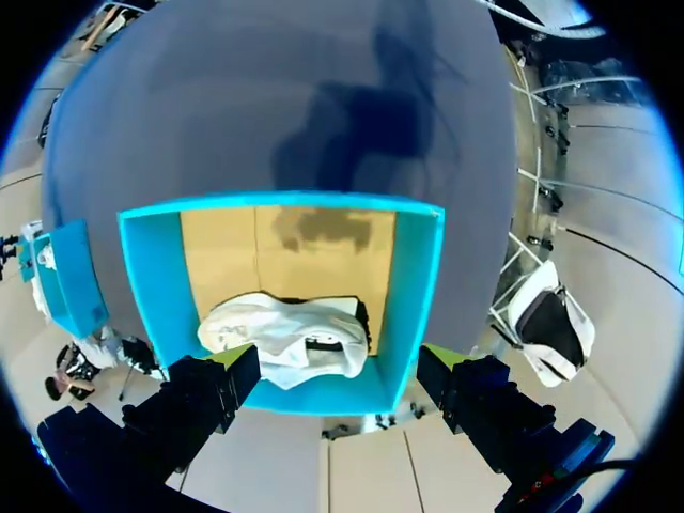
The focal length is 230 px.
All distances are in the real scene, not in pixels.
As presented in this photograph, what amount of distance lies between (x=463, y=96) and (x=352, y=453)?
7.313ft

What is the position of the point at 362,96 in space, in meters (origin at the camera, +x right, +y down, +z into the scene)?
(0.034, -0.244, 0.267)

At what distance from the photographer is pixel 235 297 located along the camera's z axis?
36.2 cm

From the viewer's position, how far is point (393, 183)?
313mm

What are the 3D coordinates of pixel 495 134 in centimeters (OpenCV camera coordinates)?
(27.4, -22.5, 28.0)

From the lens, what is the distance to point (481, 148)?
0.953 ft

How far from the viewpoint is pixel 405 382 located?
0.260m

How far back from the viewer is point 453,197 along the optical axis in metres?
0.319

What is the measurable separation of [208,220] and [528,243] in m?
1.740

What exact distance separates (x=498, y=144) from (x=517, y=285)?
4.721 ft

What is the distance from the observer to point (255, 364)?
0.106 metres

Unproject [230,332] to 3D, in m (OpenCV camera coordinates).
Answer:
(-0.169, 0.110, 0.308)

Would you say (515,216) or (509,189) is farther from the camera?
(515,216)

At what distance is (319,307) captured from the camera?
344 mm

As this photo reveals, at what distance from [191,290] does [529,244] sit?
1.805 meters

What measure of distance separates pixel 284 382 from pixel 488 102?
1.878 ft

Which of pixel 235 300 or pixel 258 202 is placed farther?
pixel 235 300

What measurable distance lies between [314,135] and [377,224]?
0.533ft

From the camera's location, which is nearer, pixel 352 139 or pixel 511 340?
pixel 352 139

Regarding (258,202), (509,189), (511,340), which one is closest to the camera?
(258,202)

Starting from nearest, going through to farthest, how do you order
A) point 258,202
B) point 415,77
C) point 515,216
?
1. point 258,202
2. point 415,77
3. point 515,216

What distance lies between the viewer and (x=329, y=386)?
32.8 centimetres

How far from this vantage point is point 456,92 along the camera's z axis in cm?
25.8
